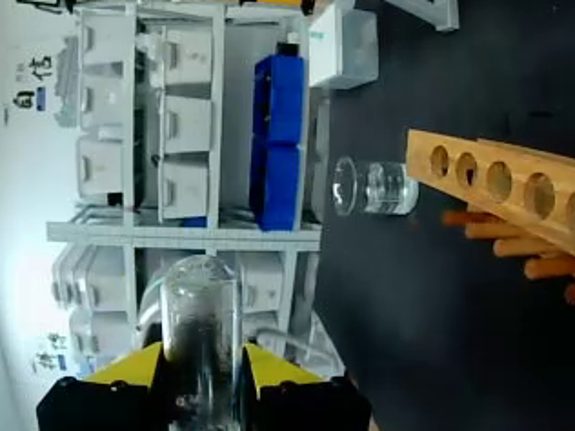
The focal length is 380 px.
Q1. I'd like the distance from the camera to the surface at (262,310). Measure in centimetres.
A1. 205.9cm

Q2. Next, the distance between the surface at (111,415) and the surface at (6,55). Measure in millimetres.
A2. 2678mm

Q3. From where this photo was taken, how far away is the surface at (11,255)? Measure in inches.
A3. 85.9in

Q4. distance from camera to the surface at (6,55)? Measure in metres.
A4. 1.842m

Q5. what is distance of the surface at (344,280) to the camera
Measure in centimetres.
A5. 63.5cm

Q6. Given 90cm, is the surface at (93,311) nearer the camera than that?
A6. no

